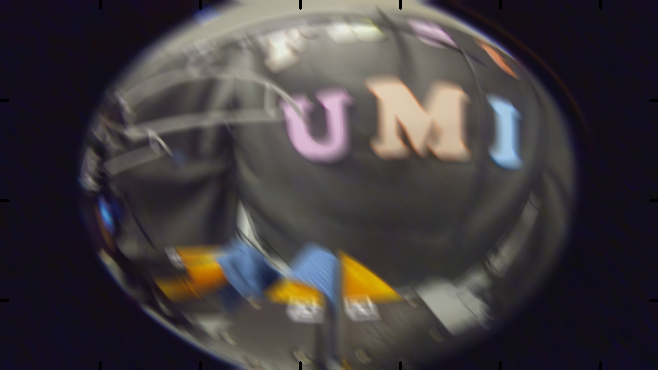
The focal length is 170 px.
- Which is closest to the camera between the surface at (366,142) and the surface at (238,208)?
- the surface at (366,142)
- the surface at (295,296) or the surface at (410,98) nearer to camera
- the surface at (295,296)
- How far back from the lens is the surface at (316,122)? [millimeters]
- 599 mm
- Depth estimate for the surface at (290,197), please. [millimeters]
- 777 mm
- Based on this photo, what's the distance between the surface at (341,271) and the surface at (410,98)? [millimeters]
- 574 mm
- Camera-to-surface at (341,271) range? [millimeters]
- 105 mm
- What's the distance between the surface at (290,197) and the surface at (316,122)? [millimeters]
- 416 mm
